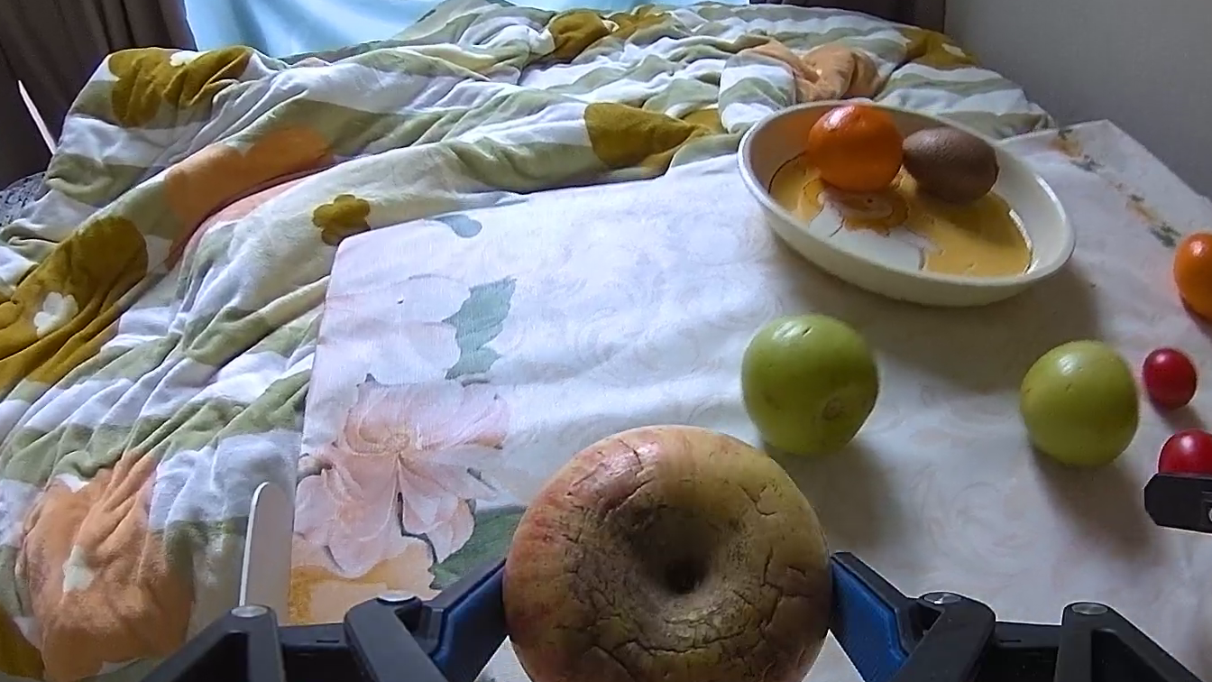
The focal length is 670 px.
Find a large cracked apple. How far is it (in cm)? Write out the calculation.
Pixel: (667, 572)
Edges: (504, 609), (828, 562)
Size in pixels = sqrt((828 - 504)**2 + (609 - 562)**2) = 327 px
Physical size ~ 6.1 cm
Distance = focal length * physical size / size in pixels = 670 * 6.1 / 327 = 12.5 cm
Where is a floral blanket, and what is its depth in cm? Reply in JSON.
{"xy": [131, 340], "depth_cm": 57.6}
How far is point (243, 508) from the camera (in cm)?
43.6
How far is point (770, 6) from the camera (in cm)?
116.4
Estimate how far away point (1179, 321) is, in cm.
31.8
